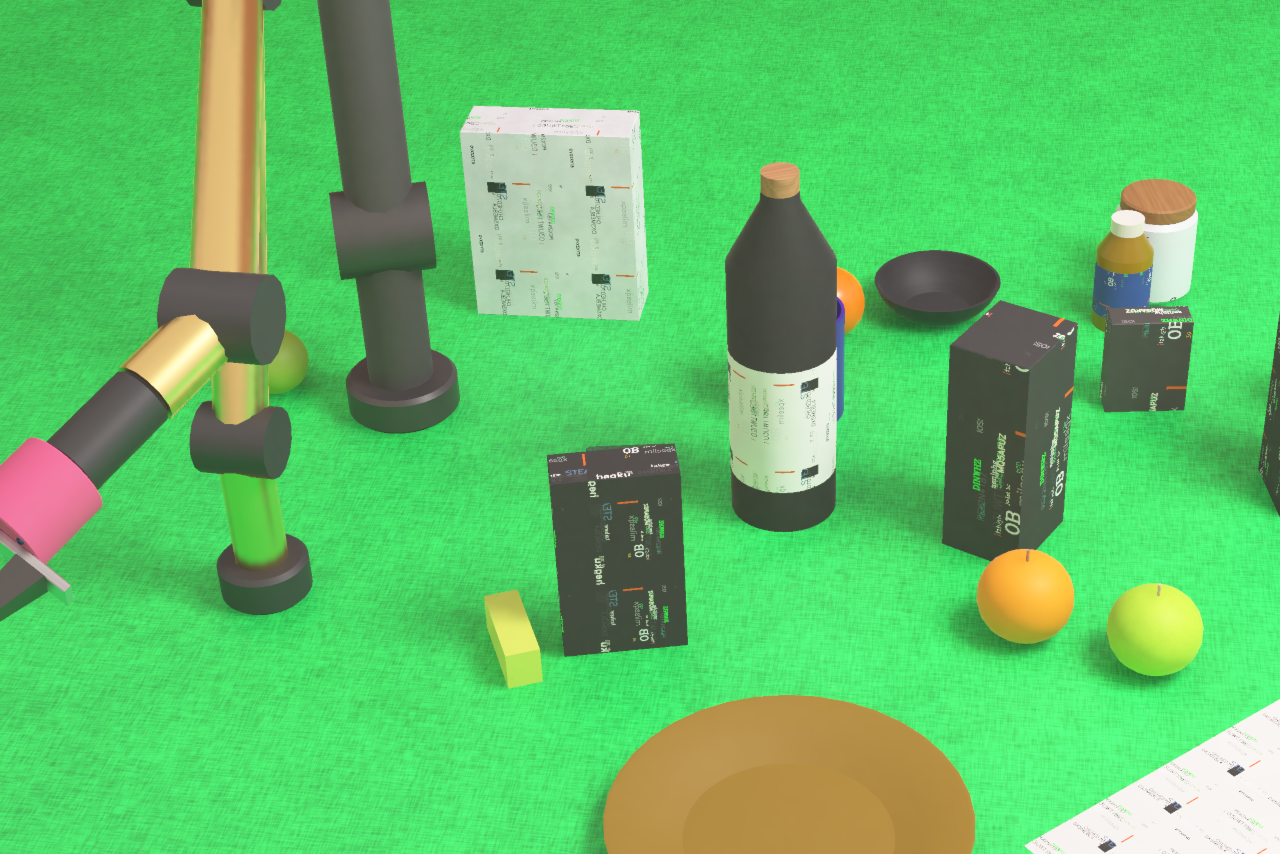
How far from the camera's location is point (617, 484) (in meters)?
1.578

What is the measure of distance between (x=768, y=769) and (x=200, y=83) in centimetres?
62.4

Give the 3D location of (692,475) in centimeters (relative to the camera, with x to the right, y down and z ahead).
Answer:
(4.5, 4.2, 186.0)

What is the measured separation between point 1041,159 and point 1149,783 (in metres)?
0.978

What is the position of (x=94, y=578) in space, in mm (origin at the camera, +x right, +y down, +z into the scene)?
(-450, 125, 1776)

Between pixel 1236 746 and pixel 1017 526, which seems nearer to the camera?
pixel 1236 746

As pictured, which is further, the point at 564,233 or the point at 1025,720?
the point at 564,233

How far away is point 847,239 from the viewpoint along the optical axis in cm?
219.9

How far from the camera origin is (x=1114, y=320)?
1866 mm

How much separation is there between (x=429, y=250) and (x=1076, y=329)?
0.555 metres

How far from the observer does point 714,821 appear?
1.500m

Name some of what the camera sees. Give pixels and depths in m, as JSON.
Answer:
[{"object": "bowl", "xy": [937, 286], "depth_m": 2.096}, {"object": "jar", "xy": [1166, 233], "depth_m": 2.014}]

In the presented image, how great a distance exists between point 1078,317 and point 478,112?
0.602 m

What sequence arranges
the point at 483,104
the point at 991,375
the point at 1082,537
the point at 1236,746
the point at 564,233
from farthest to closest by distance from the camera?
the point at 483,104
the point at 564,233
the point at 1082,537
the point at 991,375
the point at 1236,746

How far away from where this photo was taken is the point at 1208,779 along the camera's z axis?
1517 mm

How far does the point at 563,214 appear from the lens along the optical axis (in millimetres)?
2030

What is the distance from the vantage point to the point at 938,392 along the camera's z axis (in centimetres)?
195.2

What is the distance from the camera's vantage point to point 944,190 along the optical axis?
2.279 meters
